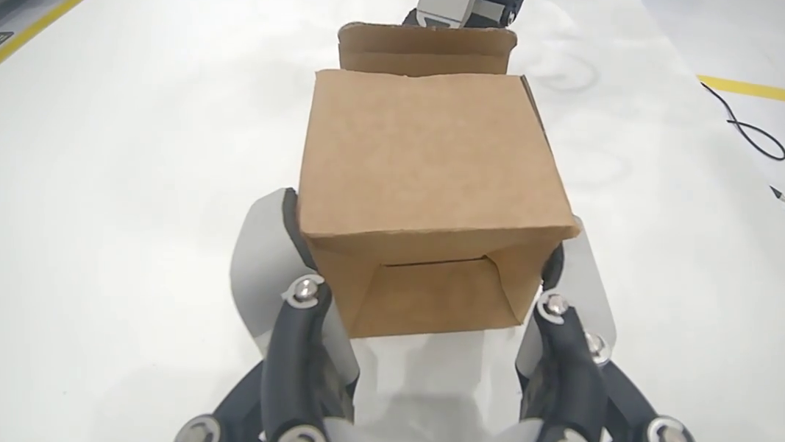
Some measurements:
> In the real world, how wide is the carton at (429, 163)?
77 mm
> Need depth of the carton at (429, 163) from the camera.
108 mm
